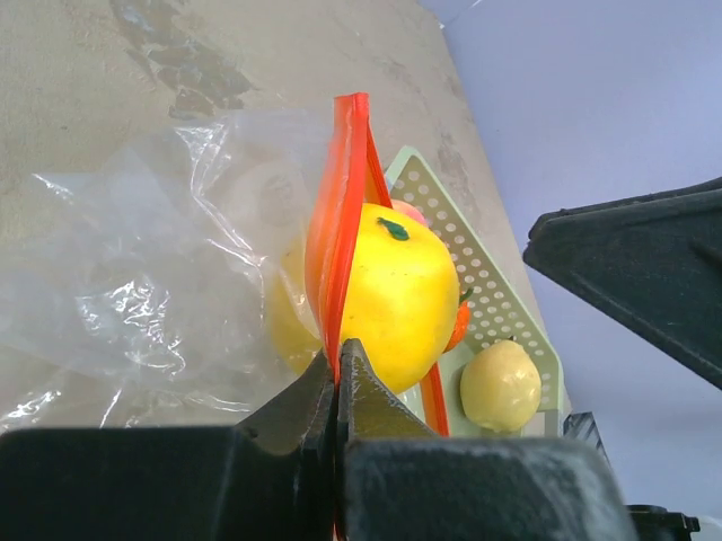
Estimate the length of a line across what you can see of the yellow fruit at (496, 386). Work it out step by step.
Real size ≈ 7.4 cm
Edge pixels: (460, 386), (540, 386)
Size in pixels = 540 - 460 = 80 px
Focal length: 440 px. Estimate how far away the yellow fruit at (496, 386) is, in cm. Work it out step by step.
Depth = focal length · real size / size in pixels = 440 · 7.4 / 80 = 40.7 cm
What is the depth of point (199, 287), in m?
0.264
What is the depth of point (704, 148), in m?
0.595
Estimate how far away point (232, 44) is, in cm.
35.9
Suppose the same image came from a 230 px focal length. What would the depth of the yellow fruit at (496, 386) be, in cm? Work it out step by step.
Depth = focal length · real size / size in pixels = 230 · 7.4 / 80 = 21.3 cm
